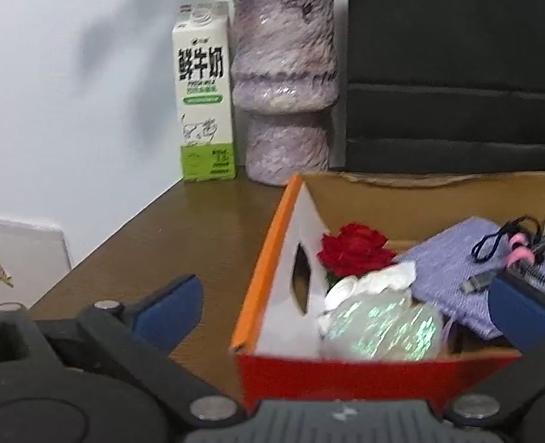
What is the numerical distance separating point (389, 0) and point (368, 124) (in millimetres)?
146

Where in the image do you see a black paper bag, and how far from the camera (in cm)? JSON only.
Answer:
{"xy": [452, 47], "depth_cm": 44.2}

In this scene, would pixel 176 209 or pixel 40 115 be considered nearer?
pixel 176 209

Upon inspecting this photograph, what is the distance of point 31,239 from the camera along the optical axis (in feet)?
2.87

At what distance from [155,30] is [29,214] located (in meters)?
0.49

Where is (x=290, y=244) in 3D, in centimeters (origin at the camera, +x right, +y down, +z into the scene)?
(1.1, 1.4, 28.1)

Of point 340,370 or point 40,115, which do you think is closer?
point 340,370

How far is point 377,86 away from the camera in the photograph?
0.48 metres

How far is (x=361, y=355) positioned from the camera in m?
0.21

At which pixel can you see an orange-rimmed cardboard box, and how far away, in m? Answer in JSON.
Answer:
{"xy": [266, 263], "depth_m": 0.231}

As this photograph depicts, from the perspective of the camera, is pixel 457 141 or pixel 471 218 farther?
pixel 457 141

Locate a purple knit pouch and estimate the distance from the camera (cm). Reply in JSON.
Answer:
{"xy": [449, 275], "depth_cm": 28.9}

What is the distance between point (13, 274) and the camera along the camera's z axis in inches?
36.95

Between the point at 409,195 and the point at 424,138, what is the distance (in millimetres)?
156

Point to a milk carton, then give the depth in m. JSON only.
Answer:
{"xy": [204, 101], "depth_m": 0.556}

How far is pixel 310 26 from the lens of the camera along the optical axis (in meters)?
0.47

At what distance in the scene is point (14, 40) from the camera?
0.72m

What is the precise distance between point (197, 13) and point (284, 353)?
469 mm

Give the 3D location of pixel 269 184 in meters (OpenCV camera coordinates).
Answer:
(-0.004, -0.046, 0.564)

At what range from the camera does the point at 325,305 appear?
30.1 cm

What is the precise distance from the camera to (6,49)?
2.387 ft
